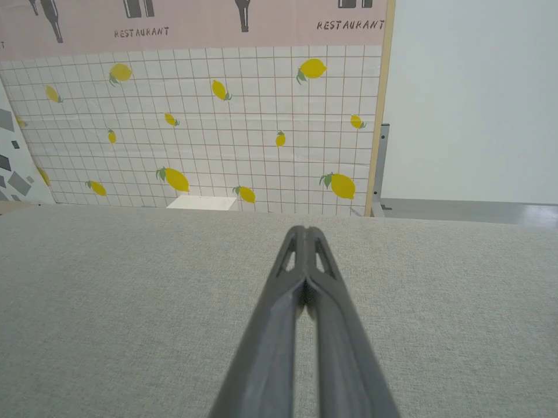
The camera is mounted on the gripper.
How far is pixel (16, 327) from where the picture was taken? Tell me briefly. Answer: Roughly 0.287 m from the viewpoint.
How far away from the viewer does pixel (374, 32) sit? Answer in a sentence. Answer: It's roughly 0.738 m from the lens.
Estimate the true distance between pixel (209, 283) and pixel (403, 284). Tell me briefly. Answer: approx 0.214 m
From the camera, how far is pixel (403, 284)? Answer in a sentence. Answer: It's roughly 0.307 m from the lens.
Say the depth of pixel (525, 324). Answer in a sentence. Answer: Its depth is about 0.251 m.
